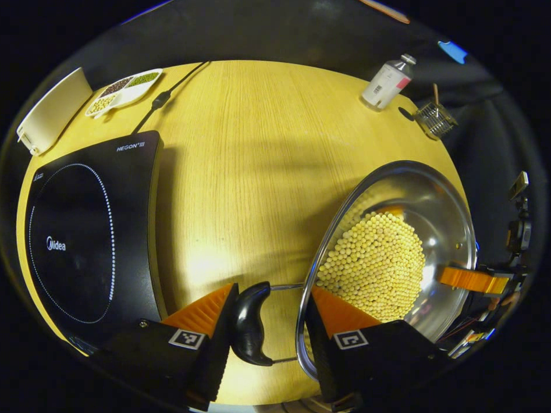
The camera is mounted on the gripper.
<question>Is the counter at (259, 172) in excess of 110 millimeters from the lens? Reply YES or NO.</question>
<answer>YES.</answer>
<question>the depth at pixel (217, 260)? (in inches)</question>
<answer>The depth is 6.6 inches.</answer>
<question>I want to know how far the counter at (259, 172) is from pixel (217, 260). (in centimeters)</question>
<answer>~11.7 centimeters</answer>
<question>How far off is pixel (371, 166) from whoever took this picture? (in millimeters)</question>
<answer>About 242 millimeters.</answer>
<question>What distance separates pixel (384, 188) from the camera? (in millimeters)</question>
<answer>158 millimeters or so.</answer>
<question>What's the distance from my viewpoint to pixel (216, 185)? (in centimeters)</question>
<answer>Somewhere near 19.2 centimeters.</answer>
